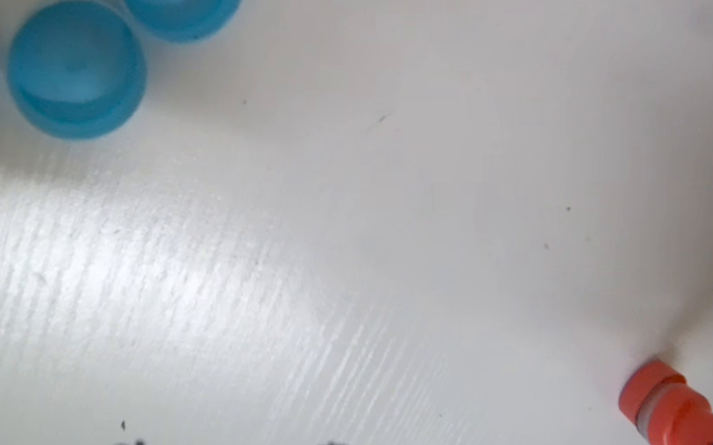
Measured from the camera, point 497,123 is 17 cm away.
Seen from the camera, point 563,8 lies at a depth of 16 cm.
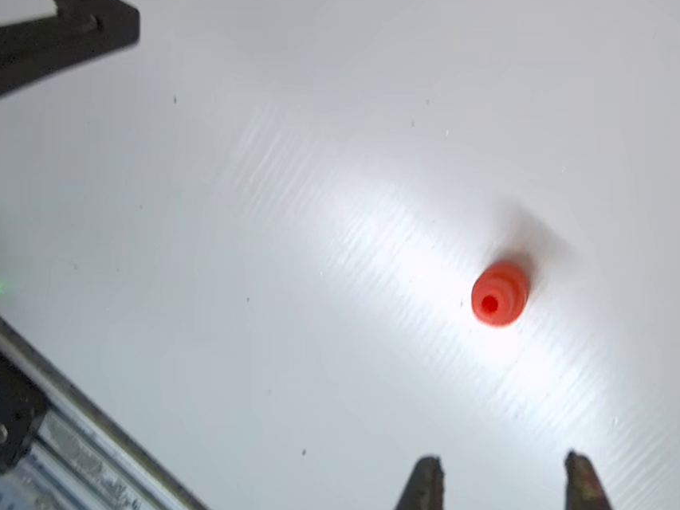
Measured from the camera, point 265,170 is 31 cm away.
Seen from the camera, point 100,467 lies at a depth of 44 cm.
